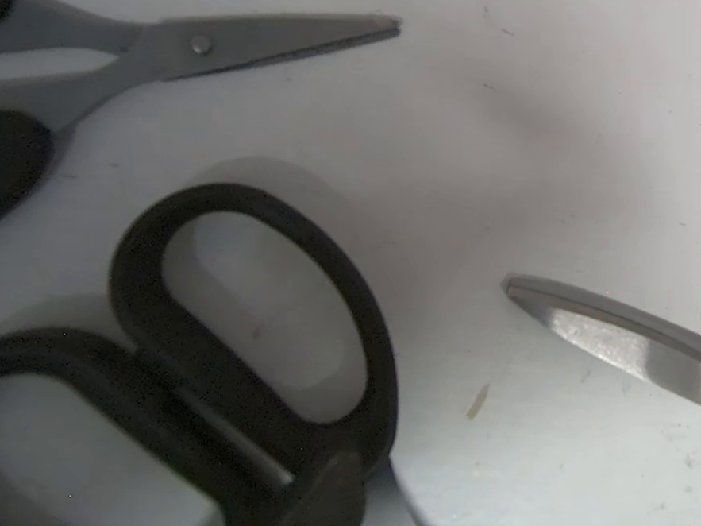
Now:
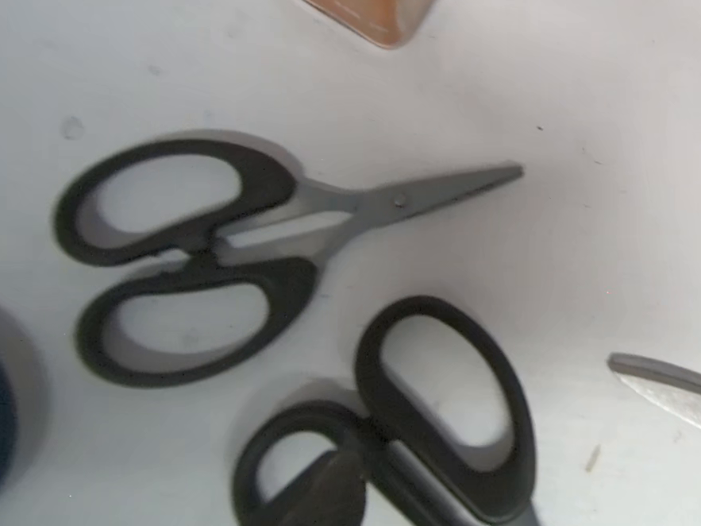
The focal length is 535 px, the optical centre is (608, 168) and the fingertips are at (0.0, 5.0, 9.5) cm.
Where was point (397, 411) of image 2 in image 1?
[188, 348]
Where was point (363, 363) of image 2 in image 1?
[130, 276]
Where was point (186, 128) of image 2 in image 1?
out of view
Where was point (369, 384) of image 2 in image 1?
[140, 307]
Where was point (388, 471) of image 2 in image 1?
[164, 428]
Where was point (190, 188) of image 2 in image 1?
out of view
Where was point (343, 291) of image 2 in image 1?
[99, 170]
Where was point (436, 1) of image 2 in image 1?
out of view
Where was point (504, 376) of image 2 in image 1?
[357, 300]
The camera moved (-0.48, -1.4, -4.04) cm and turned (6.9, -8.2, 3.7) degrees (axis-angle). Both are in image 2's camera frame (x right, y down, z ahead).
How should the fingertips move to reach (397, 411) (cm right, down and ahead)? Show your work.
Same point in image 1: (188, 348)
Lens distortion: small
Without the rotation = (188, 348) rotated by (-6.9, 8.2, -3.7) degrees = (297, 426)
Parallax in x = 297 - 397 = -100 px
Pixels from centre = 297 - 608 = -311 px
Depth = (focal length * move right - pixels from centre * move ahead) / parallax = (535 * (-0.48) - (-311) * (-4.04)) / (-100) = (-256.8 - 1256.44) / (-100) = -1513.24 / (-100) = 15.1 cm
Right of the camera ~ -6.0 cm
Down from the camera ~ 6.5 cm
From the fingertips = (right, down, depth) - fingertips = (-6.0, 6.5, 15.1) - (0.0, 5.0, 9.5) = (-6.0, 1.5, 5.6) cm
Between the fingers? no
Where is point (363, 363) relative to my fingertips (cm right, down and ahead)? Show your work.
Same point in image 1: (130, 276)
Lens distortion: small
Without the rotation = (130, 276) rotated by (-6.9, 8.2, -3.7) degrees = (249, 356)
Parallax in x = 249 - 363 = -114 px
Pixels from centre = 249 - 608 = -359 px
Depth = (focal length * move right - pixels from centre * move ahead) / parallax = (535 * (-0.48) - (-359) * (-4.04)) / (-114) = (-256.8 - 1450.36) / (-114) = -1707.16 / (-114) = 15.0 cm
Right of the camera ~ -6.9 cm
Down from the camera ~ 5.1 cm
From the fingertips = (right, down, depth) - fingertips = (-6.9, 5.1, 15.0) - (0.0, 5.0, 9.5) = (-6.9, 0.1, 5.5) cm
Between the fingers? no
